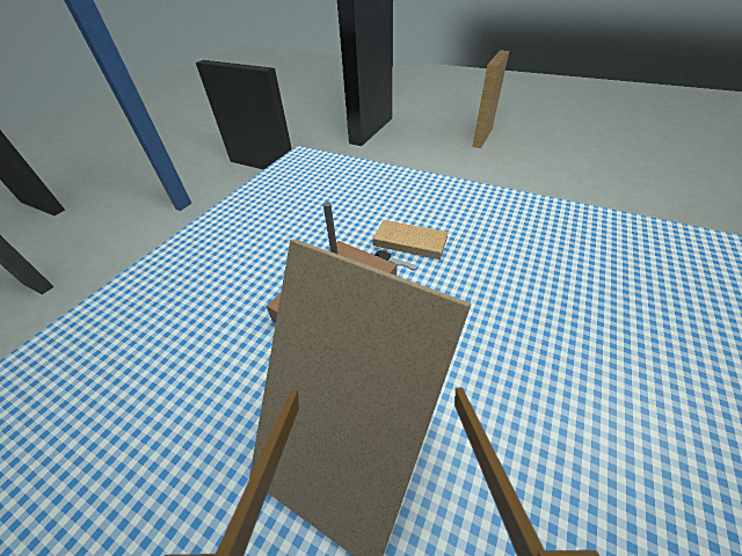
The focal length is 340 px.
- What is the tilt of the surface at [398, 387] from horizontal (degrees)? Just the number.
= 58
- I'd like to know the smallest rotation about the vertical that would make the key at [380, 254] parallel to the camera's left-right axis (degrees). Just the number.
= 28
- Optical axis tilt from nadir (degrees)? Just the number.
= 44
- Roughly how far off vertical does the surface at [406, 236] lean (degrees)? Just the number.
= 90
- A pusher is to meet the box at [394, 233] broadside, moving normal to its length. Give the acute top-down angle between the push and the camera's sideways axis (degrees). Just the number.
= 68
